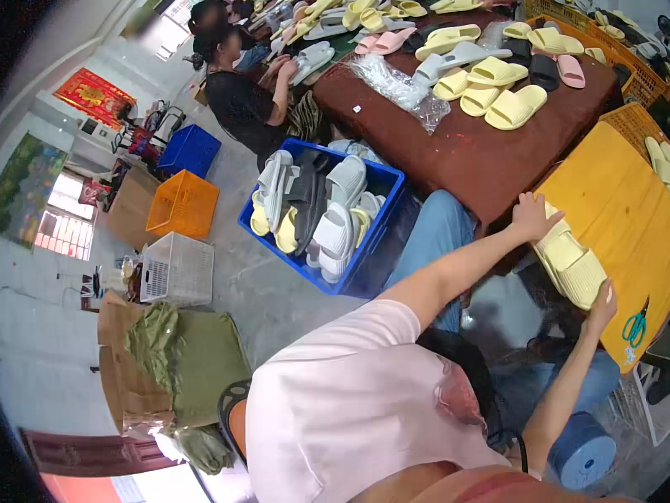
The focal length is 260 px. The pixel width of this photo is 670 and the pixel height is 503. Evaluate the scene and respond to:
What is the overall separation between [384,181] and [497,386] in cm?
89.0

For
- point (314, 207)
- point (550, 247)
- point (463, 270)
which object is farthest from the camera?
point (314, 207)

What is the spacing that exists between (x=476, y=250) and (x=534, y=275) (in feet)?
2.33

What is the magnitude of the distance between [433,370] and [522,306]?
84.6 centimetres

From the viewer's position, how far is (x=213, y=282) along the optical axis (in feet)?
6.04

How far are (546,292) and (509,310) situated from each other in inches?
7.25

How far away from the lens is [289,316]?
1.39m

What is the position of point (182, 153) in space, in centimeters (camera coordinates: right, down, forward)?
(-161.1, -99.3, 220.1)

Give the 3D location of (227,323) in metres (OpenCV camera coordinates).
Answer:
(-0.707, 0.457, 1.531)

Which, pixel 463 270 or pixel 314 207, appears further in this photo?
pixel 314 207

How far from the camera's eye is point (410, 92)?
27.51 inches

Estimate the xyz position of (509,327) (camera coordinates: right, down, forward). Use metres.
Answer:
(0.701, 0.311, 0.840)

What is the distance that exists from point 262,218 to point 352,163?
453 mm

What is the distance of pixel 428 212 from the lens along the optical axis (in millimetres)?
605

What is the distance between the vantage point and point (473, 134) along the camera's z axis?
23.10 inches

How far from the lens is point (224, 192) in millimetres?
2154

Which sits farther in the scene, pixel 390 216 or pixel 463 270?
pixel 390 216

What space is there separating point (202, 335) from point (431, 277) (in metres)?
1.33

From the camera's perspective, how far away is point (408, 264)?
630 millimetres

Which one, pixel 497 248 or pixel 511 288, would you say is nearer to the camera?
pixel 497 248

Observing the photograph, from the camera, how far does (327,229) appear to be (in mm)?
792

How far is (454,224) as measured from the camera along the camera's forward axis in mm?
576

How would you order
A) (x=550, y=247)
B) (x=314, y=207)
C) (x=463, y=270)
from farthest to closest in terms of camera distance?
1. (x=314, y=207)
2. (x=550, y=247)
3. (x=463, y=270)
